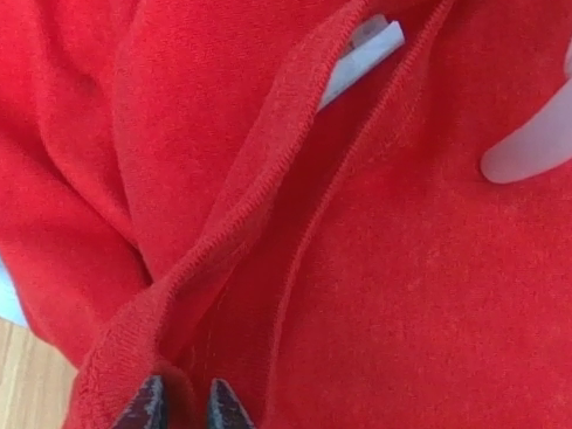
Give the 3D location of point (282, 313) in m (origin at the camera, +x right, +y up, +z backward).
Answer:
(-0.001, -0.023, -0.172)

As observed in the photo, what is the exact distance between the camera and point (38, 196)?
0.23 metres

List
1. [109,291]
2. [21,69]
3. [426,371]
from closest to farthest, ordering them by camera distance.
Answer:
1. [426,371]
2. [109,291]
3. [21,69]

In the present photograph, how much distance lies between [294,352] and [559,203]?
6.8 cm

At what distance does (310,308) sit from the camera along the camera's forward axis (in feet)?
0.58

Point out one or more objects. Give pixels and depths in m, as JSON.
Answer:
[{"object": "t-shirt", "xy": [486, 291], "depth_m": 0.177}]

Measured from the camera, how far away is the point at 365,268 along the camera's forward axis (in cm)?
17.8

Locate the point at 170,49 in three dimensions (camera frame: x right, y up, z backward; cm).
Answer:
(-2.9, 4.0, -18.7)

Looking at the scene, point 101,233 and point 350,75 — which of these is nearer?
point 350,75

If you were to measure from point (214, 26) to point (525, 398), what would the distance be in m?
0.11

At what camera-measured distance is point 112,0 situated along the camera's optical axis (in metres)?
0.21

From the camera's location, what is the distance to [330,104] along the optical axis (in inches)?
7.05

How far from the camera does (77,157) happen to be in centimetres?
23.0

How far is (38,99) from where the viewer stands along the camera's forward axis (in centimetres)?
23.0

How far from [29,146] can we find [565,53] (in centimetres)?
15.0

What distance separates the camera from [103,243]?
223 mm

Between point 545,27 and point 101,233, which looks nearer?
point 545,27

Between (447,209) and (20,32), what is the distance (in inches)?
5.43
